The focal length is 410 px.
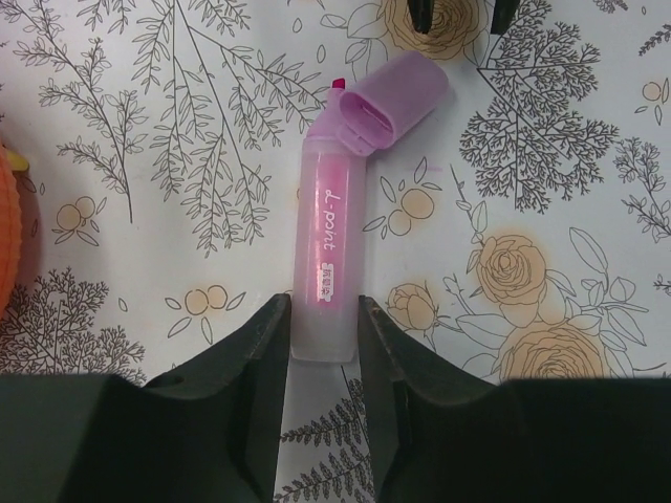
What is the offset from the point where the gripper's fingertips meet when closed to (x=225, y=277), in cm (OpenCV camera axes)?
(-3.7, -1.0, 0.6)

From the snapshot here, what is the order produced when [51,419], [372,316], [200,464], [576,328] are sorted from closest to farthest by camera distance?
[51,419]
[200,464]
[372,316]
[576,328]

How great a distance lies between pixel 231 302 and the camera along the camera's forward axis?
15.5 centimetres

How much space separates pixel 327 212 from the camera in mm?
144

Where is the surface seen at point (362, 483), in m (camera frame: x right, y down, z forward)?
(0.013, 0.083, 0.148)

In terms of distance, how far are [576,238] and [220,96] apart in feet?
0.484

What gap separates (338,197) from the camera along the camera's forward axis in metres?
0.144

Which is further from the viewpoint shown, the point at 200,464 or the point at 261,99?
the point at 261,99

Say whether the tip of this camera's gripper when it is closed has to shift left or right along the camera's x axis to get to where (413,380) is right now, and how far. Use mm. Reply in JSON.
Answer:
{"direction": "right", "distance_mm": 17}

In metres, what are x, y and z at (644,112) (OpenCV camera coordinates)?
(0.123, -0.055, 0.157)

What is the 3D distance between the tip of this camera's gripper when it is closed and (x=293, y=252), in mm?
23

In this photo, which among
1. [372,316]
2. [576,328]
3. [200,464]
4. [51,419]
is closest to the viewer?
[51,419]

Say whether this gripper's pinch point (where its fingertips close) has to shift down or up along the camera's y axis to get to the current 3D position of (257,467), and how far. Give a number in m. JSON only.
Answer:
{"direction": "down", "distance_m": 0.021}

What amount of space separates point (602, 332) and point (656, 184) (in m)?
0.061

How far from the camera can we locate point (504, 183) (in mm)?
156

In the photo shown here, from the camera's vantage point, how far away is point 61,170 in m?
0.161

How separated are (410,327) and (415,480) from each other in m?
0.093

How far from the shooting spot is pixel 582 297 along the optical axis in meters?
0.152

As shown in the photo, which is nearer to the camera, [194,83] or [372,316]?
[372,316]

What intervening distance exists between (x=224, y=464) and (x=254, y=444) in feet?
0.035

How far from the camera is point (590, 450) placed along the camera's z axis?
0.030 metres

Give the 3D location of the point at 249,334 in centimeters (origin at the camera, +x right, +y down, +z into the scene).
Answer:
(-1.9, 2.0, 10.2)

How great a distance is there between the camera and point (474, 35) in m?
0.162

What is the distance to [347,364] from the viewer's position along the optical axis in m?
0.152

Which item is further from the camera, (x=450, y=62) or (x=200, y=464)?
(x=450, y=62)
